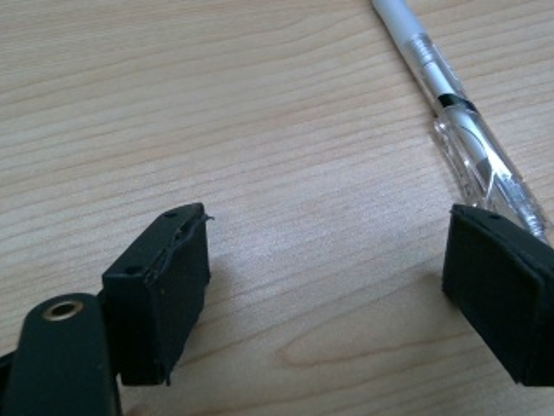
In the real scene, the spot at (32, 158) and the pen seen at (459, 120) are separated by 14.7 centimetres, point to point.
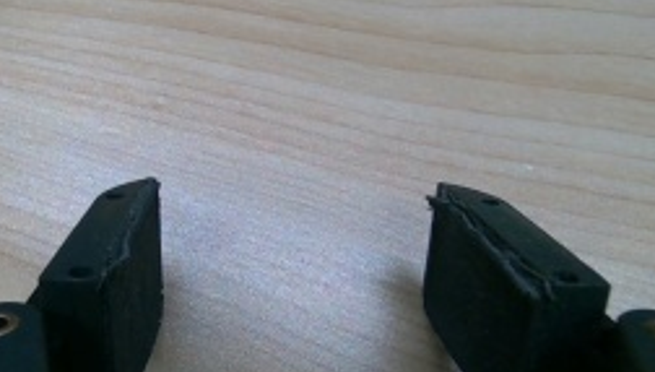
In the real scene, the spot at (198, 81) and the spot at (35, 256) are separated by 5.5 centimetres, point to point.
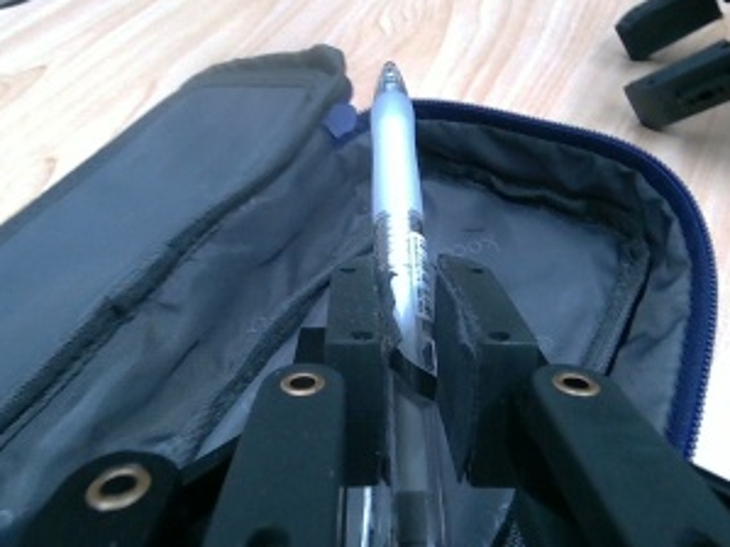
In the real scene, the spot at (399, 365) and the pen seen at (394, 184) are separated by 5.3 centimetres, point to point.
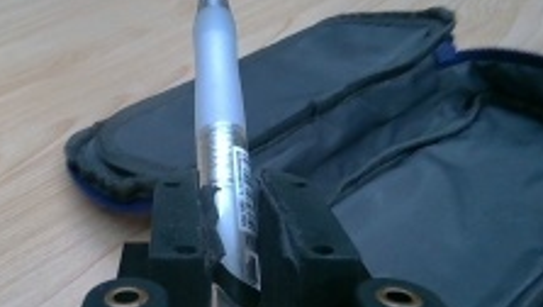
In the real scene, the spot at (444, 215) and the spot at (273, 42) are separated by 18.0 centimetres, point to point.
